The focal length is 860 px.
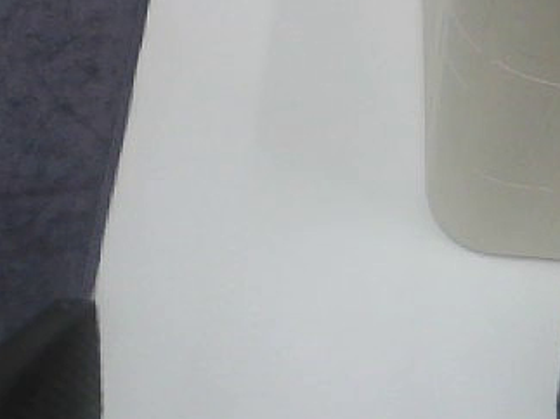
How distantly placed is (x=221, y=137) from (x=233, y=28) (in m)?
0.079

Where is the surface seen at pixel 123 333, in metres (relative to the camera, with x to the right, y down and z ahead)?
(-0.067, 0.053, 0.387)

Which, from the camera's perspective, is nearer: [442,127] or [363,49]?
[442,127]

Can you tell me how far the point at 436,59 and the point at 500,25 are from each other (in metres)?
0.095

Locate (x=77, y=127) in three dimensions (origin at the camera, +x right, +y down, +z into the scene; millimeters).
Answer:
(-104, -43, 450)

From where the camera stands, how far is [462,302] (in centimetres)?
39.7

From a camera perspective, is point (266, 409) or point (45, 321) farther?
point (266, 409)

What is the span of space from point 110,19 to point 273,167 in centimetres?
13.9

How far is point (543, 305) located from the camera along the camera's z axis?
396 mm

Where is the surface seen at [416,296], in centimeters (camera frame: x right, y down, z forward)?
(6.3, 4.0, 39.8)

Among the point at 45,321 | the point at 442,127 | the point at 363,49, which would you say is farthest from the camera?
the point at 363,49

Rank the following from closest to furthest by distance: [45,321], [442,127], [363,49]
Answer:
1. [45,321]
2. [442,127]
3. [363,49]

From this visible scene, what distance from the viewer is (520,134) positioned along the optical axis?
0.326 m

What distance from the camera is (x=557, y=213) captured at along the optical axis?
0.371 m

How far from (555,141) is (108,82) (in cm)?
24.6

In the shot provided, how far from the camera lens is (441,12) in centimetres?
35.7

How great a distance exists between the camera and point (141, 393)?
14.67 inches

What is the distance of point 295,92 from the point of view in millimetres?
464

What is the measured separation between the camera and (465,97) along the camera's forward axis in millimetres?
334

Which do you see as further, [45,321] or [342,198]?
[342,198]

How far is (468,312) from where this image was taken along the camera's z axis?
1.292ft

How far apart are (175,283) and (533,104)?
0.592ft

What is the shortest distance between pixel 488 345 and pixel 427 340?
0.027 m
